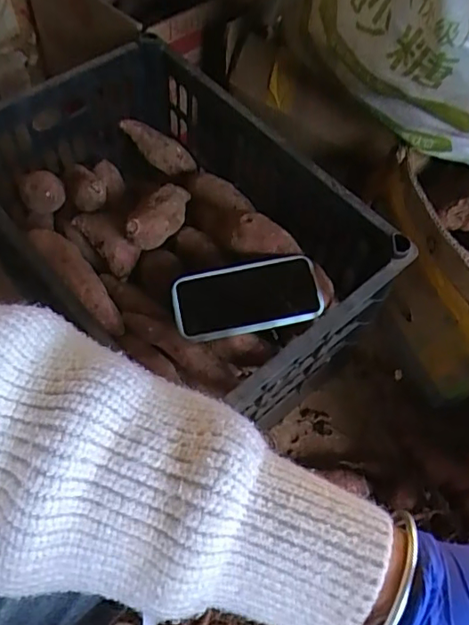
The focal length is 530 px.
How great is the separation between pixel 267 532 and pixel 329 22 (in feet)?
2.145

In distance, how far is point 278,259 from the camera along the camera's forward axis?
64.0 centimetres

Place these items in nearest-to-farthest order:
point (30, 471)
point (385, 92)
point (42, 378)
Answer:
point (30, 471) → point (42, 378) → point (385, 92)

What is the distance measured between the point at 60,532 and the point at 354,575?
0.118 m

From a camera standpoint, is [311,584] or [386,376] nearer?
[311,584]

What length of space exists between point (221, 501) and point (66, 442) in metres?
0.065

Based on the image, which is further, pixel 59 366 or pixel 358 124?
pixel 358 124

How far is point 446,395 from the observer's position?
2.441ft

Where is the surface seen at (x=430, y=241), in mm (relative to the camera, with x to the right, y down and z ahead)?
(253, -92, 681)

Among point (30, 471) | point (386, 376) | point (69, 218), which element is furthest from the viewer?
point (386, 376)

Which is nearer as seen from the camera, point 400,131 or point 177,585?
point 177,585

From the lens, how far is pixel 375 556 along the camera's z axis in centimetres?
20.4

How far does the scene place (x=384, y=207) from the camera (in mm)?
772

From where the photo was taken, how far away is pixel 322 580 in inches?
8.11

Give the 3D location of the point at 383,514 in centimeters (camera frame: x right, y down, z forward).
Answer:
(6.3, 8.5, 22.2)

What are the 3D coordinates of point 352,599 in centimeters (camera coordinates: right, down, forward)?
(4.6, 11.1, 20.3)

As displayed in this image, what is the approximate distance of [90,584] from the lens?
9.06 inches

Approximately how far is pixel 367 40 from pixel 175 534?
610 millimetres

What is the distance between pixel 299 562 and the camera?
8.16 inches

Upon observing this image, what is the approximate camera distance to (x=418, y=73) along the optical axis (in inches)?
22.87

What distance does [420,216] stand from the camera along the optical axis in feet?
2.200

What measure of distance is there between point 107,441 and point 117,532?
0.036 metres

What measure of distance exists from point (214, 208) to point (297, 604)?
0.615m
